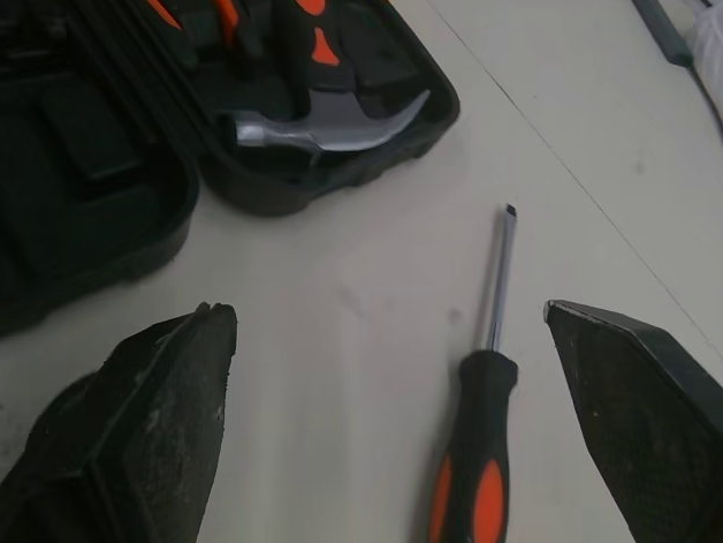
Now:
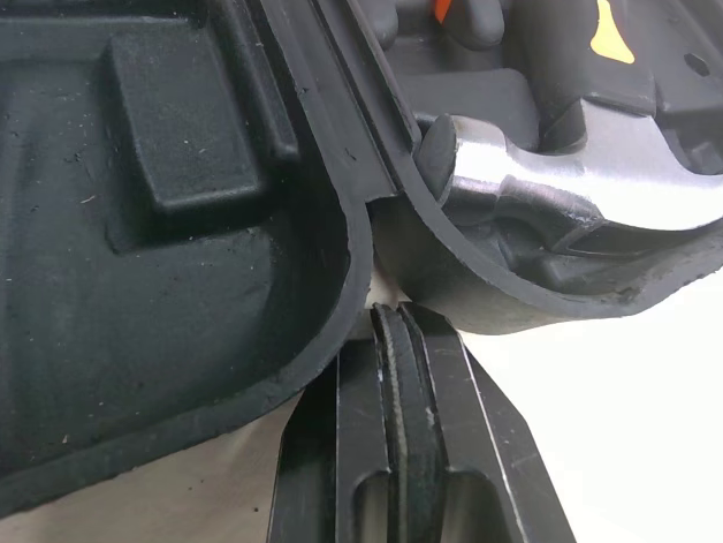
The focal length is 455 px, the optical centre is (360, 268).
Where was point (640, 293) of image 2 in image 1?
[328, 178]
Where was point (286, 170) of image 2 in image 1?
[151, 150]
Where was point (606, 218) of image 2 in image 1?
[322, 149]
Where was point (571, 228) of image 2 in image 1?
[311, 157]
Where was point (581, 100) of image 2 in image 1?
[309, 89]
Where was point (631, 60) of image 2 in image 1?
[337, 62]
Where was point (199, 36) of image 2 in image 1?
[86, 83]
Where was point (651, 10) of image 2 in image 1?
[356, 26]
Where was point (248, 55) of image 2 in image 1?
[117, 94]
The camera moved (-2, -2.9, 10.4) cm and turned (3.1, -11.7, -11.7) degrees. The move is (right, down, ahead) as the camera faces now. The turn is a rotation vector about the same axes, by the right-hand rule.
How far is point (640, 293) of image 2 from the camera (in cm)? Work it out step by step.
Same point in image 1: (328, 178)
Lens distortion: small
Without the rotation = (328, 178) rotated by (-3.1, 11.7, 11.7) degrees = (437, 207)
Disparity in x = 437 − 640 = -203 px
Pixels from centre = 437 − 360 = 77 px
Depth = (focal length × move right − pixels from centre × move ahead) / disparity = (455 × (-2) − 77 × 10.4) / (-203) = (-910 − 800.8) / (-203) = -1710.8 / (-203) = 8.4 cm
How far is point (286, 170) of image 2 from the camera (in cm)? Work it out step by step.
Same point in image 1: (151, 150)
Lens distortion: small
Without the rotation = (151, 150) rotated by (-3.1, 11.7, 11.7) degrees = (280, 155)
Disparity in y = 155 − 170 = -15 px
Pixels from centre = 155 − 268 = -113 px
Depth = (focal length × move down − pixels from centre × move ahead) / disparity = (455 × (-2.9) − (-113) × 10.4) / (-15) = (-1319.5 − (-1175.2)) / (-15) = -144.3 / (-15) = 9.6 cm
